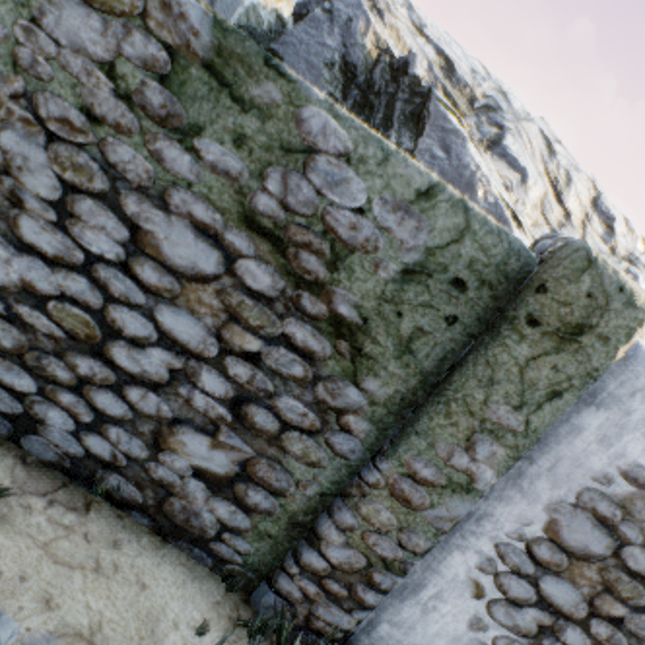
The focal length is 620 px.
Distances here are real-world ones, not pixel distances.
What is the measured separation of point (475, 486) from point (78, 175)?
303 centimetres

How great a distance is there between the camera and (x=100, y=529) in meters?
3.98

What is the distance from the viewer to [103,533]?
3973 millimetres

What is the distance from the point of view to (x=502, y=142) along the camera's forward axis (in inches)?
444

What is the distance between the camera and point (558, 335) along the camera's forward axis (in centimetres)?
358

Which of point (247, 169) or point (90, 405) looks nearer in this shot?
point (247, 169)

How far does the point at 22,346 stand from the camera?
4013 millimetres

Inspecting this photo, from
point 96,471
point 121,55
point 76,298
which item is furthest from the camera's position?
point 96,471

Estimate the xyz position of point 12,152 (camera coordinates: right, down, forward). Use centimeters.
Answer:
(-177, -94, 375)

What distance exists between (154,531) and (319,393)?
159 centimetres

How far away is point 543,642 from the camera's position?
4.22 meters

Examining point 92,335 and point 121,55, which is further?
point 92,335

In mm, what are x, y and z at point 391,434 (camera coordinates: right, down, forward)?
(451, 741, 3961)

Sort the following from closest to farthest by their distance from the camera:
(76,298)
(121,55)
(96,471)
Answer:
(121,55)
(76,298)
(96,471)

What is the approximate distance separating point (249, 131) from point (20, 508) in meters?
2.63

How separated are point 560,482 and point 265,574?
213 centimetres

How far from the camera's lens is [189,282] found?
3.84m

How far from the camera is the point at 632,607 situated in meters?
4.11

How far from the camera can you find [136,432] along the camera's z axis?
13.5ft

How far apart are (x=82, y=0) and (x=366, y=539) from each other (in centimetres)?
351

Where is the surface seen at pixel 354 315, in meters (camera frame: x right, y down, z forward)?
(0.20, -0.02, 3.79)

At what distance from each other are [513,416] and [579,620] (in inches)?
68.7

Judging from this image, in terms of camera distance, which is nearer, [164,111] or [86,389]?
[164,111]
